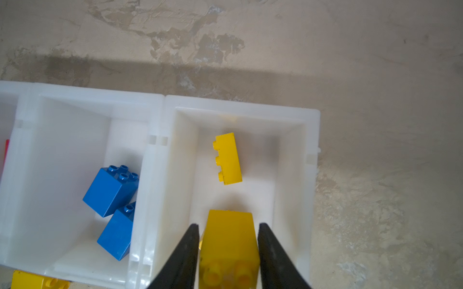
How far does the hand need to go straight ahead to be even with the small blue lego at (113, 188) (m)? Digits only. 0.072
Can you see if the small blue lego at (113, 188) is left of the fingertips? yes
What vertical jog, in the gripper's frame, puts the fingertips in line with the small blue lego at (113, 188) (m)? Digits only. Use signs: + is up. -0.030
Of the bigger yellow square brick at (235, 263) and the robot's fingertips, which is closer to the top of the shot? the robot's fingertips
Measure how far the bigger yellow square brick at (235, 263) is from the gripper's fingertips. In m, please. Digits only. 0.019
